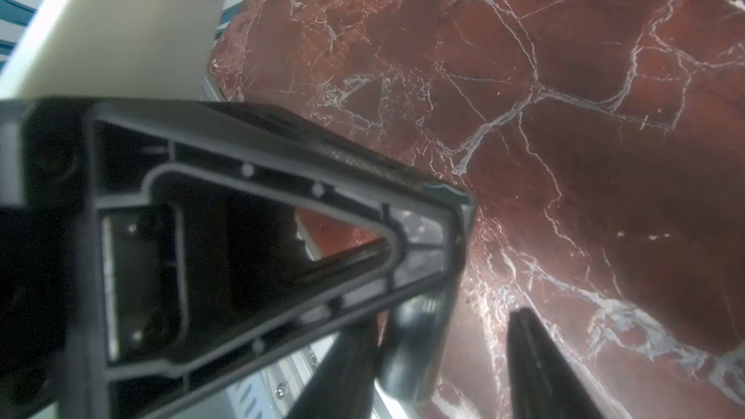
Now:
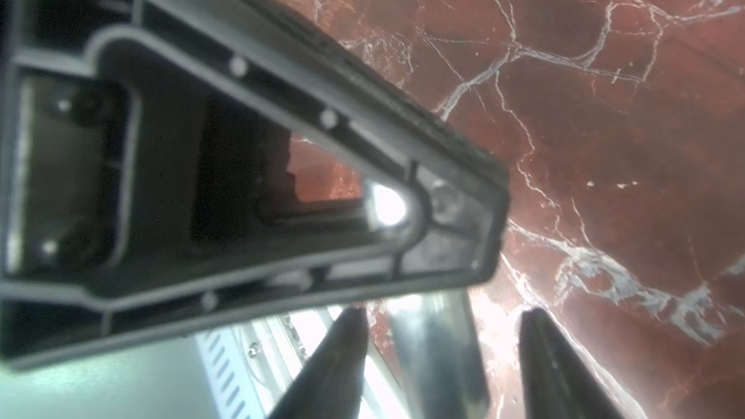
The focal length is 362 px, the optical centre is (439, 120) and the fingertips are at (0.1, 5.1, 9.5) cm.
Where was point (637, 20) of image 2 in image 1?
[664, 65]
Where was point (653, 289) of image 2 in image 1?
[689, 346]
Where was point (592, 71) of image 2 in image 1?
[619, 116]
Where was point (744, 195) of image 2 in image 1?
out of view
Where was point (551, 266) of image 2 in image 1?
[583, 318]
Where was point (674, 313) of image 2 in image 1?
[712, 373]
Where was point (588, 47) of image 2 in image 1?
[614, 91]
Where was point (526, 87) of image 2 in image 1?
[551, 130]
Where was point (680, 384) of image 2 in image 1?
out of view
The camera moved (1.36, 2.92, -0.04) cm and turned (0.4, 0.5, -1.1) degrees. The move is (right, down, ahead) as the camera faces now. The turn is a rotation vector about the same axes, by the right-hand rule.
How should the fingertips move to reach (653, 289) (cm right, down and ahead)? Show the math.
Same point in image 1: (689, 346)
Lens distortion: small
With the camera's turn undone = (689, 346) rotated by (-0.4, -0.5, 1.1) degrees = (681, 353)
Shift in y = 353 − 289 = 64 px
Pixels from centre = 353 − 120 = 233 px
Depth = (focal length × move down − pixels from centre × move ahead) ÷ shift = (362 × 2.92 − 233 × (-0.04)) ÷ 64 = (1057.04 − (-9.32)) ÷ 64 = 1066.36 ÷ 64 = 16.7 cm
Right of the camera ≈ 9.9 cm
Down from the camera ≈ 7.3 cm
From the fingertips = (right, down, depth) − fingertips = (9.9, 7.3, 16.7) − (0.1, 5.1, 9.5) = (9.8, 2.2, 7.2) cm
If I closed now, would that point be between the fingertips? no
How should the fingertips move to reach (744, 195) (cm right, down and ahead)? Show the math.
Same point in image 1: out of view, so can't triangulate
Depth by eye ≈ 17.0 cm
Right of the camera ≈ 14.4 cm
Down from the camera ≈ 3.3 cm
From the fingertips = (right, down, depth) − fingertips = (14.4, 3.3, 17.0) − (0.1, 5.1, 9.5) = (14.3, -1.8, 7.5) cm
If I closed now, would that point be between the fingertips? no
